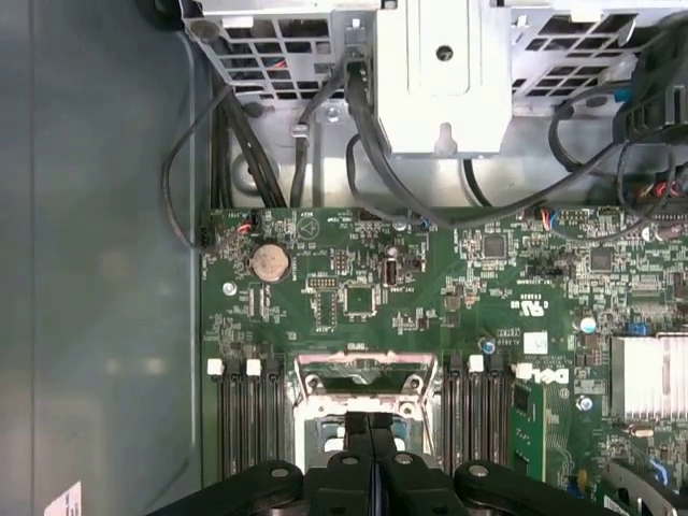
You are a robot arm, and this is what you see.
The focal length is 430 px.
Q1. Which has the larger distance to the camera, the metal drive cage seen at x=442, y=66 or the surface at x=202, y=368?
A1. the surface at x=202, y=368

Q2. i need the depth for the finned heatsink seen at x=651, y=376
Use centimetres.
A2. 22.1 cm

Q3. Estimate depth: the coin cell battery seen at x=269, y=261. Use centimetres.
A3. 23.1 cm

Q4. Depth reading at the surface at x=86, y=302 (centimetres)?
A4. 14.0 cm

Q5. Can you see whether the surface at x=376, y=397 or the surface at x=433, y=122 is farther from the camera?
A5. the surface at x=376, y=397

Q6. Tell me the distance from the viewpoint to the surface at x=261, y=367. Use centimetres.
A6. 22.6 cm

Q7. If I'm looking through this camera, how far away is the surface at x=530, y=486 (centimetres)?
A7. 10.0 cm

